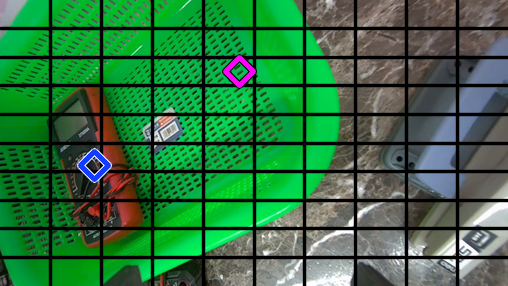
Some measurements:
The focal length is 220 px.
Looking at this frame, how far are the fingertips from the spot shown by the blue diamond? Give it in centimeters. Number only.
26.3
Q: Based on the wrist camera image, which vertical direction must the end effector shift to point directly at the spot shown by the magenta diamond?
up
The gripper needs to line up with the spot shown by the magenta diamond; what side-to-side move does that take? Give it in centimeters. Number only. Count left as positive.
0.8
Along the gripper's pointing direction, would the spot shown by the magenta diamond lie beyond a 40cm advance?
nope
